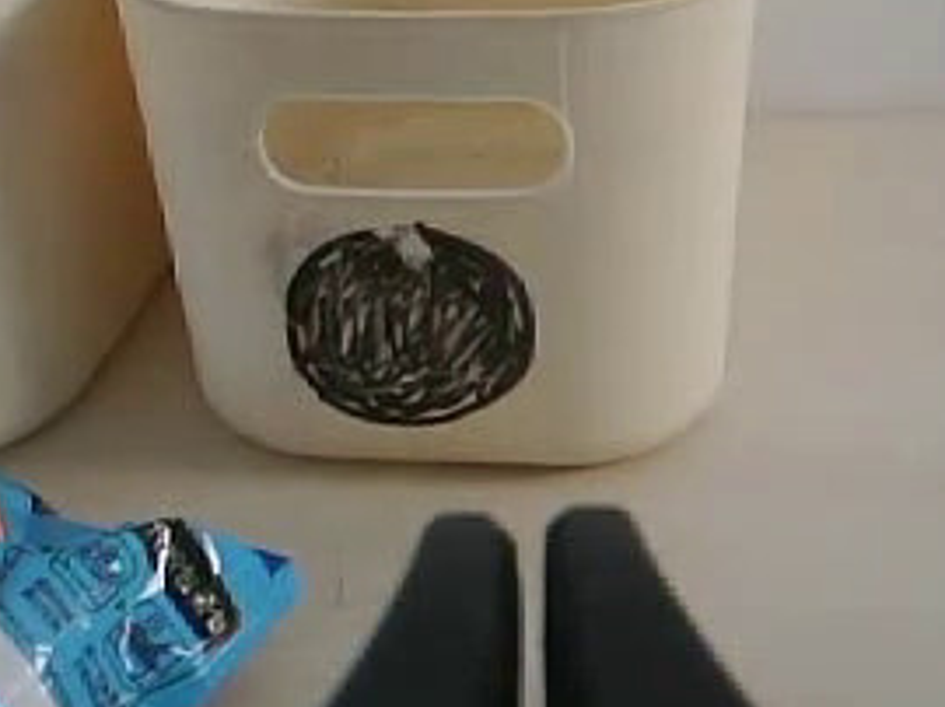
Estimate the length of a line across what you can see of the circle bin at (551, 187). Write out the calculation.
Physical span ~ 15.7 cm
Edges: (145, 119), (743, 119)
Span in the image = 743 - 145 = 598 px
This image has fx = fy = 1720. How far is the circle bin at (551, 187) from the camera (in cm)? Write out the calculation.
Depth = focal length * physical span / span in the image = 1720 * 15.7 / 598 = 45.2 cm
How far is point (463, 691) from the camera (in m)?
0.090
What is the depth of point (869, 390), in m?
0.521
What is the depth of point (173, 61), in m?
0.433
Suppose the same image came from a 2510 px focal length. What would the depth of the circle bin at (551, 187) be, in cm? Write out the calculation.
Depth = focal length * physical span / span in the image = 2510 * 15.7 / 598 = 65.9 cm
